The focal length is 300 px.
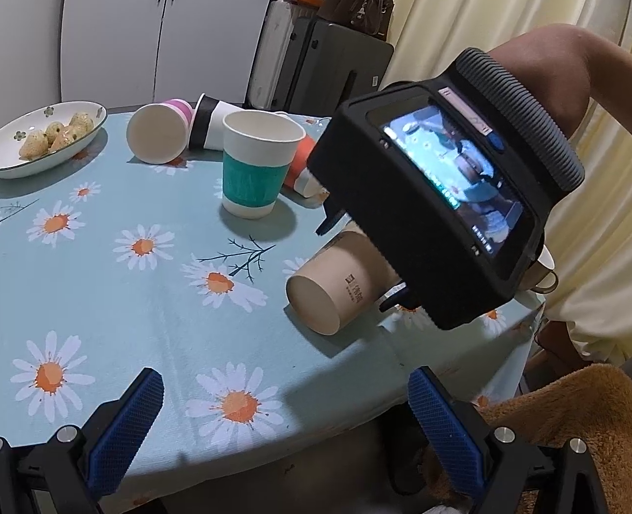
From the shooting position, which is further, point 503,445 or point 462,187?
point 462,187

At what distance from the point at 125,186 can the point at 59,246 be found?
0.338ft

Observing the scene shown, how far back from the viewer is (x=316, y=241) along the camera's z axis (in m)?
0.305

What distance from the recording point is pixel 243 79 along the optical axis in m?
1.423

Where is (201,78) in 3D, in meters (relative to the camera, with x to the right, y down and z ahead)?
(-0.565, -0.952, 1.314)

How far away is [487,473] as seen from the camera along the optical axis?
5.4 centimetres

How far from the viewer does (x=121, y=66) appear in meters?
1.036

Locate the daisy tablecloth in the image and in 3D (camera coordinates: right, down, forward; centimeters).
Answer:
(99, 272), at (-17.3, 0.9, 19.9)

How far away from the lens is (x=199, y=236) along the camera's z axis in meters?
0.261

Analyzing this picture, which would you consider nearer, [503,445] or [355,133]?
[503,445]

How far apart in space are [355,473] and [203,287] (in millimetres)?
556

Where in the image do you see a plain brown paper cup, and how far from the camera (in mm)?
(338, 288), 201 mm

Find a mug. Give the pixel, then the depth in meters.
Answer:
(541,272), 0.339 meters

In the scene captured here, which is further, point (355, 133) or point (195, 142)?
point (195, 142)

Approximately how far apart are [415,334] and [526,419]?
234 millimetres

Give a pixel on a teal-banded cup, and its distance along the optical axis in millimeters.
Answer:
(259, 164), 249 millimeters

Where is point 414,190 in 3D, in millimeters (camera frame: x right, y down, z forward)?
(30, -20, 88)

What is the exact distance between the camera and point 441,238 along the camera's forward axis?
0.088 metres

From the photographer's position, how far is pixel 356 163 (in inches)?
3.76

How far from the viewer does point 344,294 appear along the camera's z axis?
20.3 cm
